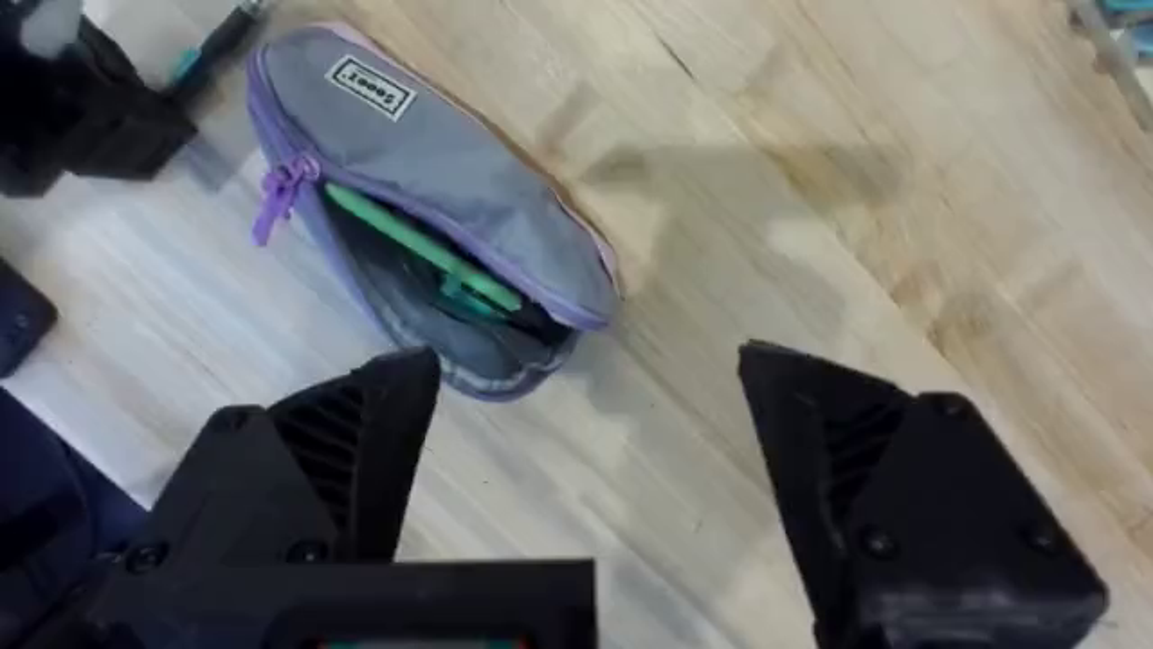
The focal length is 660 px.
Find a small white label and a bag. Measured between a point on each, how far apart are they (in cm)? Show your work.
Small white label: pixel (366, 82), depth ≈ 32.1 cm
Bag: pixel (363, 128), depth ≈ 30.8 cm
Difference across the image ≈ 2.6 cm
Depth difference = 32.1 - 30.8 = 1.3 cm
Distance = √(difference across the image² + depth difference²) = √(2.6² + 1.3²) = 2.9 cm
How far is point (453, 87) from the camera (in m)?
0.373
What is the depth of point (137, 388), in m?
0.426
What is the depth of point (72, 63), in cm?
25.7
